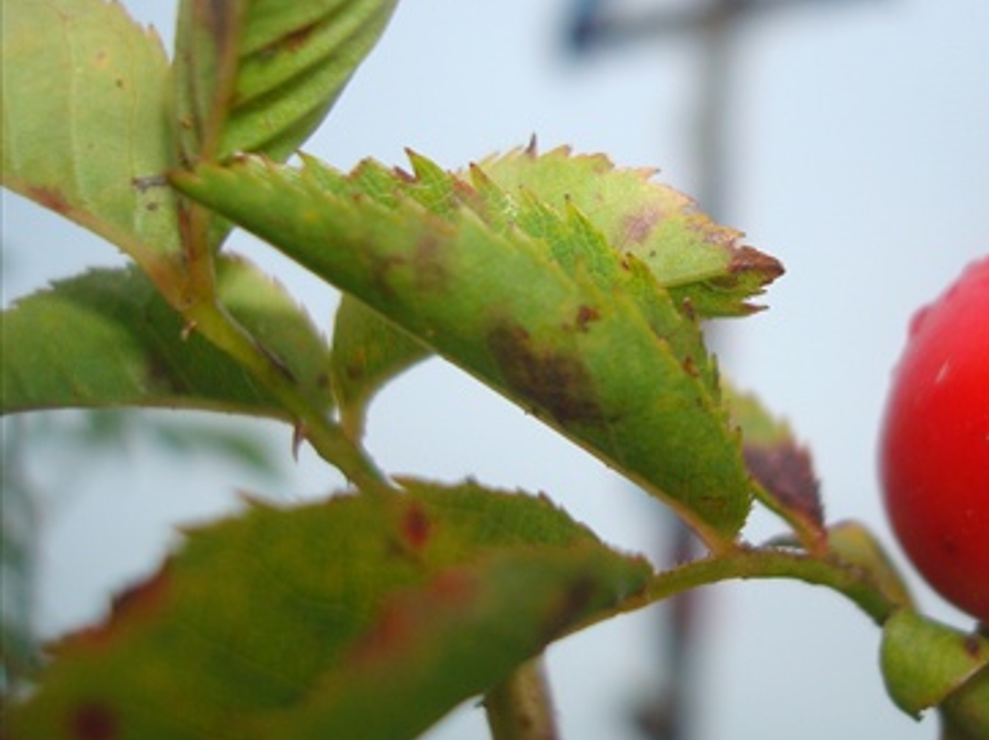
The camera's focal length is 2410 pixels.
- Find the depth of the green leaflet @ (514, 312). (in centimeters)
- 7.5 centimeters or so.
